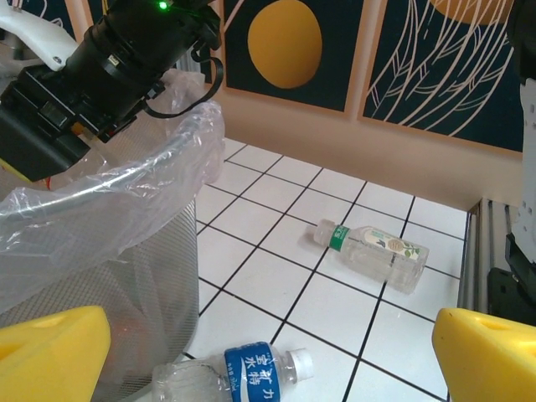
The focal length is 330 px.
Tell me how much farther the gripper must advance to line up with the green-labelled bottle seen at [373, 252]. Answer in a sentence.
It's 12.9 inches.

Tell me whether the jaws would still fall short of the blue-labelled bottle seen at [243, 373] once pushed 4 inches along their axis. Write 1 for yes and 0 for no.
1

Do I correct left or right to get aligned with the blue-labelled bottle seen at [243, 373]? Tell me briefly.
Left, as far as I can tell.

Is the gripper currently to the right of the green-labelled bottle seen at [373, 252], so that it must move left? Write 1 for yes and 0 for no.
0

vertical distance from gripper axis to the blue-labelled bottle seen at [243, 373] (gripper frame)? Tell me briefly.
About 8.3 inches down.

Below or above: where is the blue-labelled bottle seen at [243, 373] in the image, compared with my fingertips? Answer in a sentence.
The blue-labelled bottle seen at [243, 373] appears below the fingertips in the image.

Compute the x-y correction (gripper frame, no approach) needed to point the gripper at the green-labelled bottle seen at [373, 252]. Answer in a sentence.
It's 5.9 inches right and 8.0 inches down in the gripper's frame.

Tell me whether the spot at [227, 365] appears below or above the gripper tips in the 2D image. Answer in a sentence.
The spot at [227, 365] appears below the gripper tips in the 2D image.

